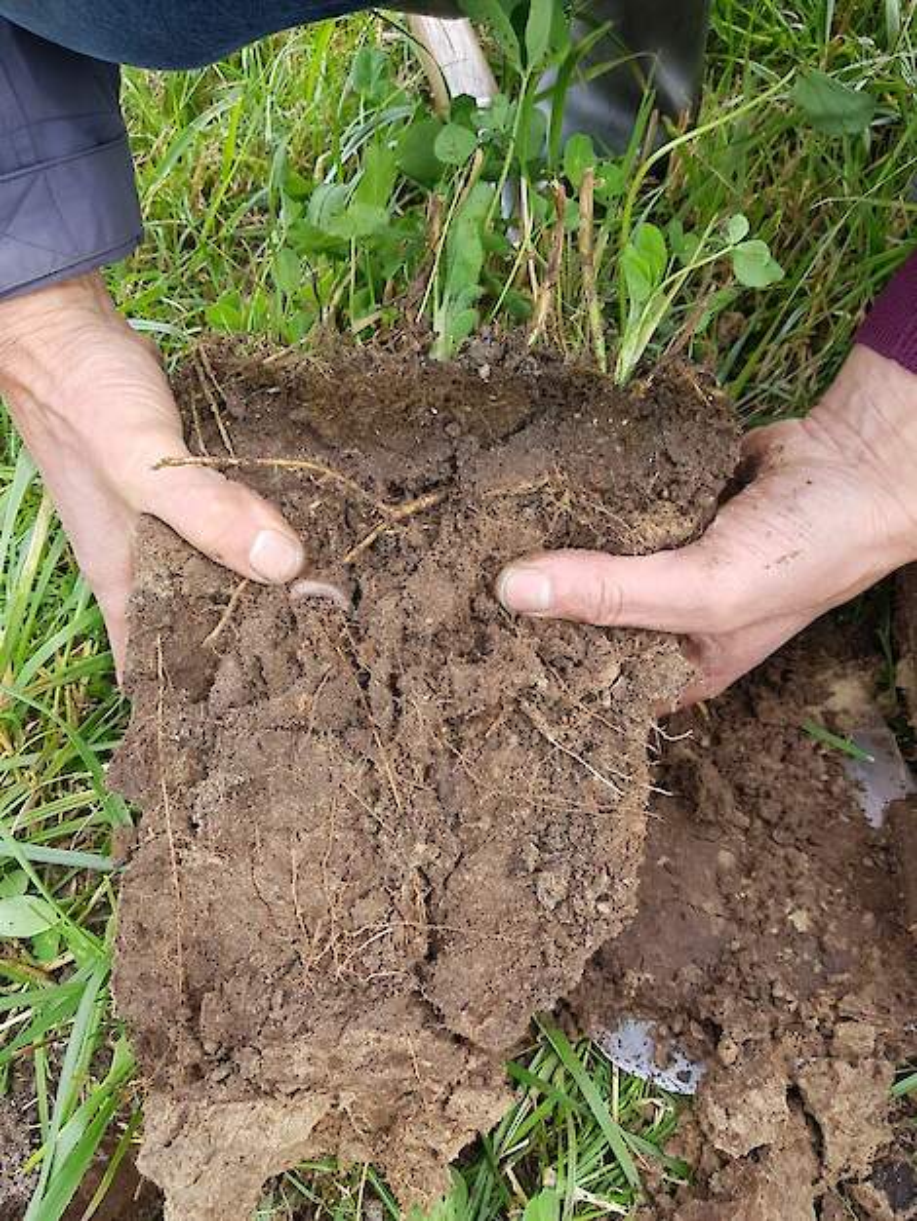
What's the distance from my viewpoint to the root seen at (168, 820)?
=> 18.1 inches
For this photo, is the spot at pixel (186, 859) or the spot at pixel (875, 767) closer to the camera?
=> The spot at pixel (186, 859)
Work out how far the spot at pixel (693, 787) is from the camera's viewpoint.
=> 21.8 inches
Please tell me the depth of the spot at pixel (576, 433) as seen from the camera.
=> 19.3 inches
